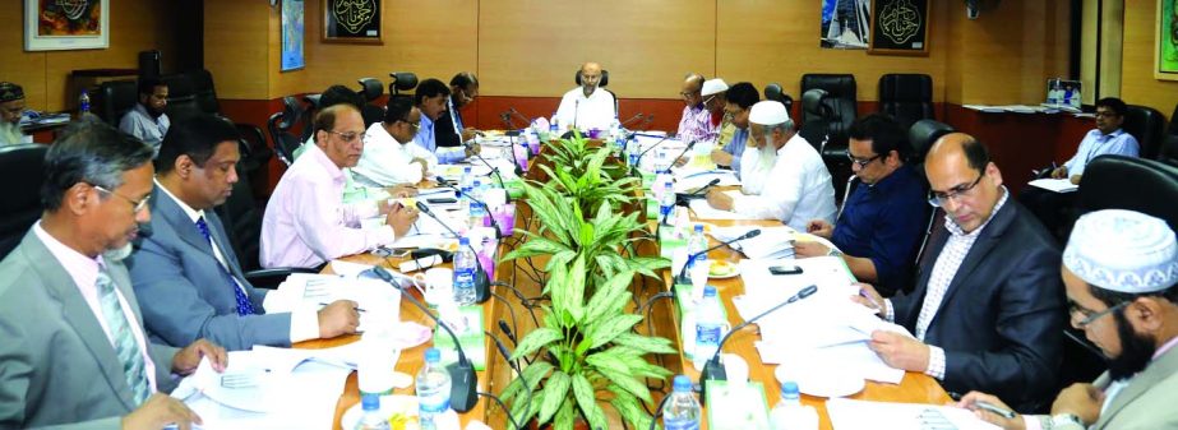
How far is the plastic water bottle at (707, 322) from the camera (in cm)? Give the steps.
Edge pixels: (706, 286), (702, 369)
Real size across the line of sight ≈ 17.9 cm
Apparent size = √((706 − 702)² + (369 − 286)²) = 83 px
Focal length ≈ 1060 px
Distance from the camera = focal length × real size ÷ apparent size = 1060 × 17.9 ÷ 83 = 228.6 cm
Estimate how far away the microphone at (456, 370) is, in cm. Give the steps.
Edge pixels: (380, 266), (468, 411)
Real size across the line of sight ≈ 32.5 cm
Apparent size = √((468 − 380)² + (411 − 266)²) = 170 px
Distance from the camera = focal length × real size ÷ apparent size = 1060 × 32.5 ÷ 170 = 202.6 cm
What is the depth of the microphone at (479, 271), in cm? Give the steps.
Edge pixels: (423, 202), (485, 302)
Real size across the line of sight ≈ 30.7 cm
Apparent size = √((485 − 423)² + (302 − 202)²) = 118 px
Distance from the camera = focal length × real size ÷ apparent size = 1060 × 30.7 ÷ 118 = 275.8 cm
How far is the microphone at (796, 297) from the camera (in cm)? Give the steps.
Edge pixels: (700, 386), (817, 284)
Real size across the line of sight ≈ 30.3 cm
Apparent size = √((817 − 700)² + (386 − 284)²) = 155 px
Distance from the camera = focal length × real size ÷ apparent size = 1060 × 30.3 ÷ 155 = 207.2 cm
